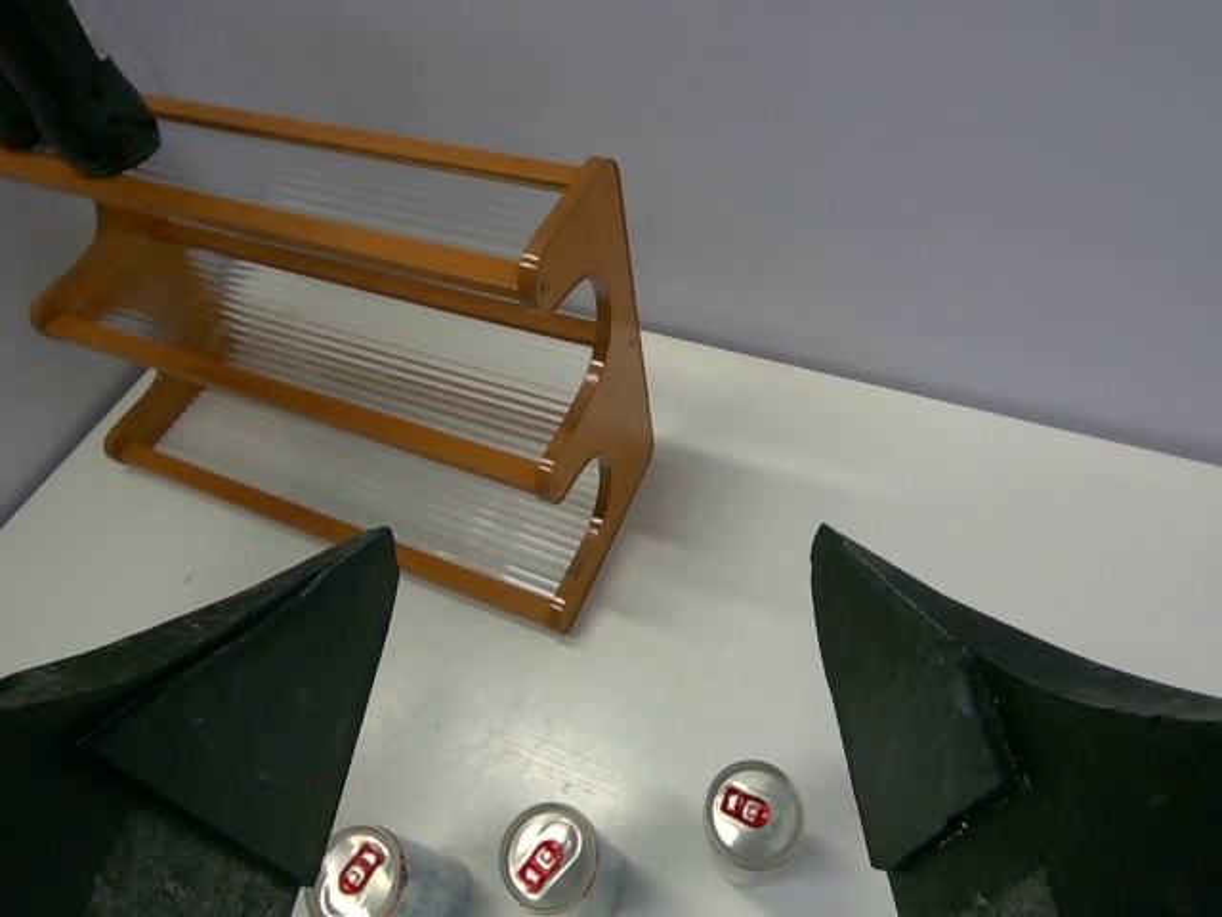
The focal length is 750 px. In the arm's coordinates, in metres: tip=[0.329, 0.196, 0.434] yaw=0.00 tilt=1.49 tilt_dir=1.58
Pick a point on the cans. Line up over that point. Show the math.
Cans: at (550, 854)
Going straight down, the gripper lands at: (698, 850)
Error right in the image ≈ -0.071 m
Error up in the image ≈ -0.019 m
Image right, in the arm's axes = (cos(yaw), sin(yaw)) = (cos(0.00), sin(0.00)) = (1.000, 0.000)
Image up, in the arm's axes = (-sin(yaw), cos(yaw)) = (0.000, 1.000)
Move = error right × image right + error up × image up = -0.071 × (1.000, 0.000) + (-0.019) × (0.000, 1.000) = (-0.071, -0.019) m
New position = tip + move = (0.329, 0.196) + (-0.071, -0.019) = (0.258, 0.177) m
Length of the move = √((-0.071)² + (-0.019)²) = 0.073 m
Lined up to begin with (within 0.02 m)? 0.073 ≥ 0.02, so no
